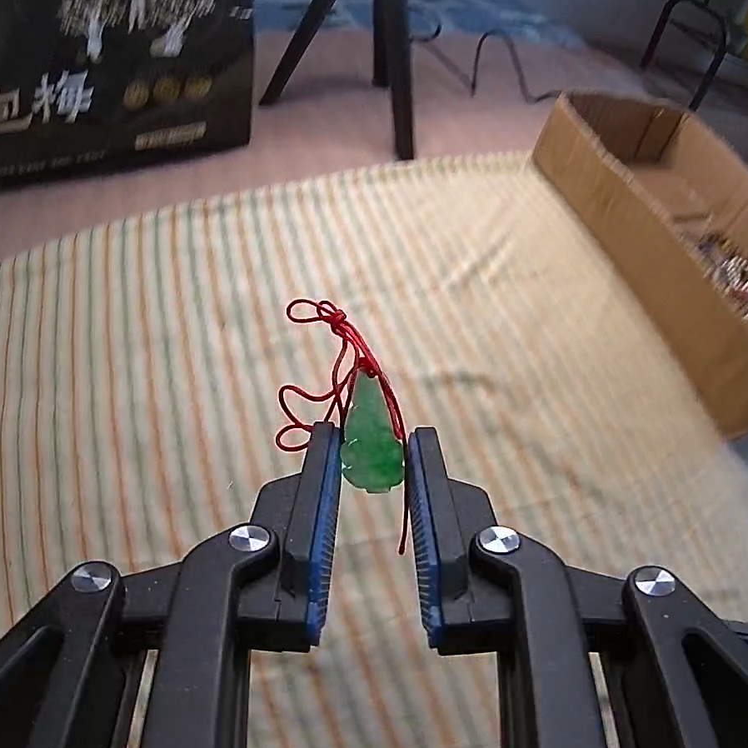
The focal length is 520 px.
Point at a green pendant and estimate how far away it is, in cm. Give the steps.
Position in the image: (370, 452)
Edge pixels: (363, 374), (375, 492)
Apparent span = sqrt((375 - 363)^2 + (492 - 374)^2) = 119 px
Physical span: about 3.0 cm
Distance = focal length * physical span / apparent span = 520 * 3.0 / 119 = 13.1 cm
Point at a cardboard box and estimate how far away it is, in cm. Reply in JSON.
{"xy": [643, 155], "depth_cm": 40.5}
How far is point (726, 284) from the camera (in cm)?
31.4
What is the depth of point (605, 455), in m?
0.22
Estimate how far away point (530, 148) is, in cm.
39.8
